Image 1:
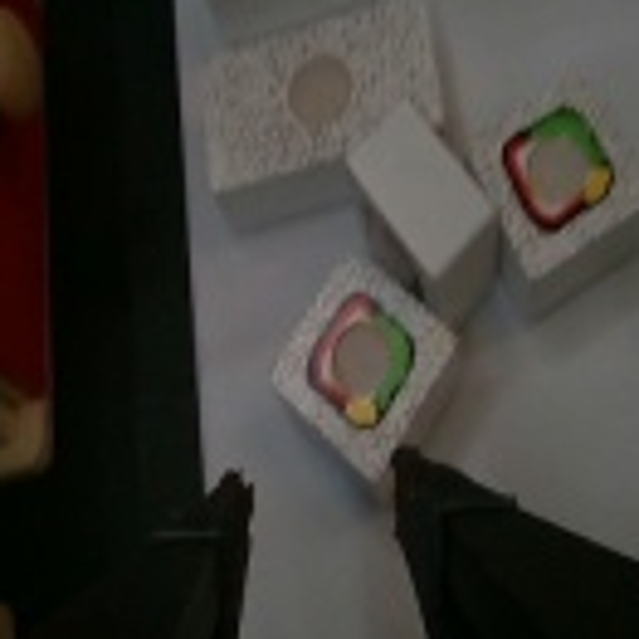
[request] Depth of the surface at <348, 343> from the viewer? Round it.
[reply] Approx. 8 inches
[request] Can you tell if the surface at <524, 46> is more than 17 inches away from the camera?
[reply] No
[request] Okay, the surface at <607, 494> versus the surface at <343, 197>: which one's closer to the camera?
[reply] The surface at <607, 494>
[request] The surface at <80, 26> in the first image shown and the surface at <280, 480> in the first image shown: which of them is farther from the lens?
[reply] The surface at <80, 26> in the first image shown
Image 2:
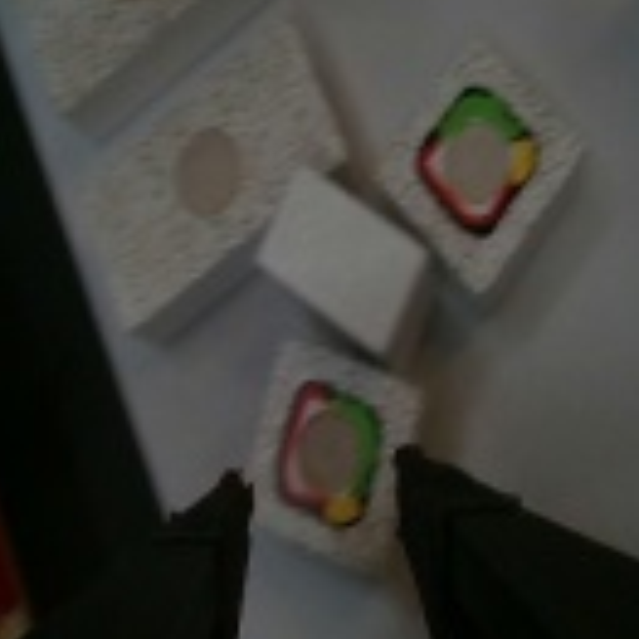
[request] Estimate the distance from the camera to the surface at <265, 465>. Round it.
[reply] Approx. 8 inches
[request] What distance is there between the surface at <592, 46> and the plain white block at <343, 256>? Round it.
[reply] Approx. 3 inches
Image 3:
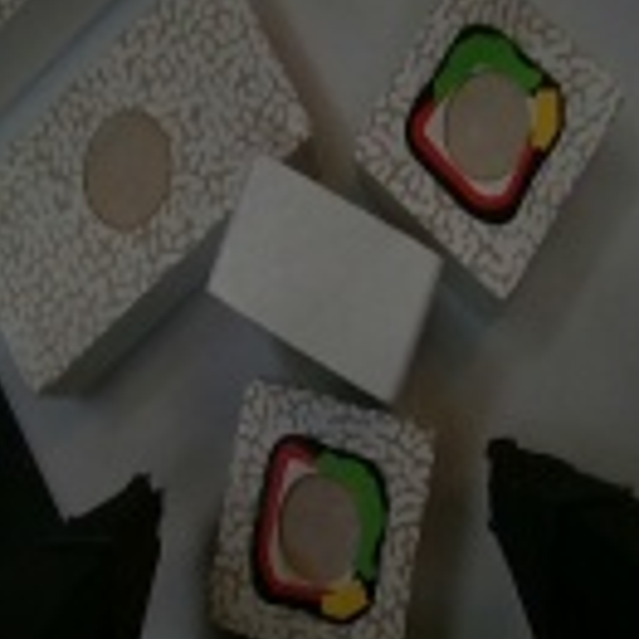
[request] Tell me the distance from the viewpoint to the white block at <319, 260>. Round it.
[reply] Approx. 5 inches
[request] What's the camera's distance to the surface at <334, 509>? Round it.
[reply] Approx. 6 inches
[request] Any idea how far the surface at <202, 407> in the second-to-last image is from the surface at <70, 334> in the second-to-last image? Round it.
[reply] Approx. 2 inches
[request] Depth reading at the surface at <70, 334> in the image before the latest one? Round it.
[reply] Approx. 9 inches
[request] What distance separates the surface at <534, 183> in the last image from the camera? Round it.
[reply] Approx. 6 inches
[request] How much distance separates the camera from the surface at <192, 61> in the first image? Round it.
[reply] Approx. 11 inches
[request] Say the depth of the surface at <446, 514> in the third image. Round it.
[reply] Approx. 7 inches
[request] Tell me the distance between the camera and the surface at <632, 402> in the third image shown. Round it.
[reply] Approx. 6 inches
